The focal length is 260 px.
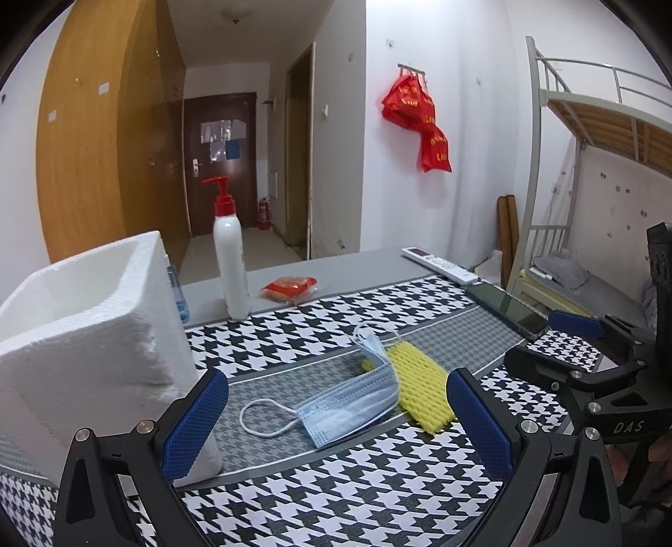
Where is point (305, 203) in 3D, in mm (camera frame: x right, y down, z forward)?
(-330, -759, 2763)

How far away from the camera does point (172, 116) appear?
2.095m

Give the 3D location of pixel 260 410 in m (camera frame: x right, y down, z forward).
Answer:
(-0.074, 0.130, 0.222)

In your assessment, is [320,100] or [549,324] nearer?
[549,324]

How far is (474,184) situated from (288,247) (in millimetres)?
2046

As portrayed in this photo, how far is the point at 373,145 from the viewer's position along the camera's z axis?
128.9 centimetres

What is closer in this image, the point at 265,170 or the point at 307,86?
the point at 307,86

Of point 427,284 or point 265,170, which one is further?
point 265,170

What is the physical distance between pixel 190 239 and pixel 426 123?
3.298 meters

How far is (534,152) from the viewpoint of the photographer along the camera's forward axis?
93.4cm

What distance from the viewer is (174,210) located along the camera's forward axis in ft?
7.754

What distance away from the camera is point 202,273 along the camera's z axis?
2293mm

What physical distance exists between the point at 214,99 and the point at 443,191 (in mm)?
3245

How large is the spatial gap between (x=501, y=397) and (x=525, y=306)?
0.758 feet

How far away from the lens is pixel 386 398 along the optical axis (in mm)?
207

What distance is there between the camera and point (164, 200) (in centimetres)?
191.0

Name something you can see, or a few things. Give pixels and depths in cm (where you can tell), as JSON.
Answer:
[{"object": "light blue face mask", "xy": [352, 406], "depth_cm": 20.6}, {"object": "white foam box", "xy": [78, 338]}, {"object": "yellow foam net sleeve", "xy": [420, 387]}]

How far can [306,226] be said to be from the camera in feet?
9.401
